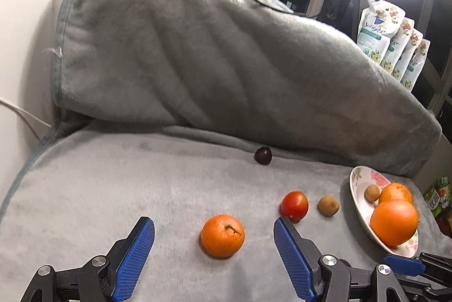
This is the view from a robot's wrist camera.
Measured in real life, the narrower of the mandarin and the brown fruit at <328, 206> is the brown fruit.
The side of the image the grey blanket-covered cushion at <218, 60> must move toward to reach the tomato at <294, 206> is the right.
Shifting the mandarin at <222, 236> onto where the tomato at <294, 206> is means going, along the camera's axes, 3.1 in to the right, 0.5 in up and 1.9 in forward.
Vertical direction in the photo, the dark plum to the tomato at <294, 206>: down.
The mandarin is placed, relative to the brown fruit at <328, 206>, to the left in this shot.
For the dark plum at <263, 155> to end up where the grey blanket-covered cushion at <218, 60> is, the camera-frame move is 2.4 in to the left, 4.0 in up and 2.5 in back.
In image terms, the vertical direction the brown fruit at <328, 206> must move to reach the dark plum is up.
